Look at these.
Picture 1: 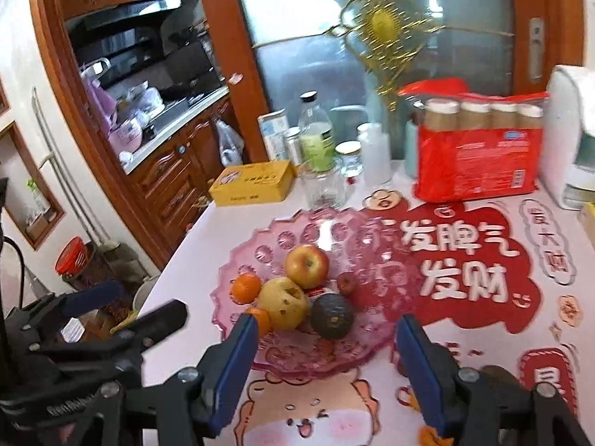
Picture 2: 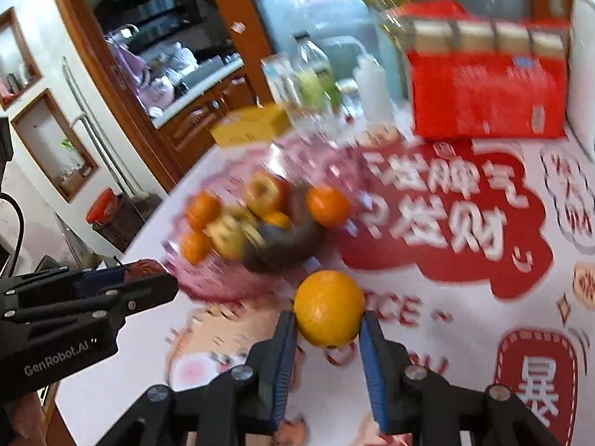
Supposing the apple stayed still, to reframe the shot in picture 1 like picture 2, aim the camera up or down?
down
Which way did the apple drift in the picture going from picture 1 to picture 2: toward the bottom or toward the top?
toward the top
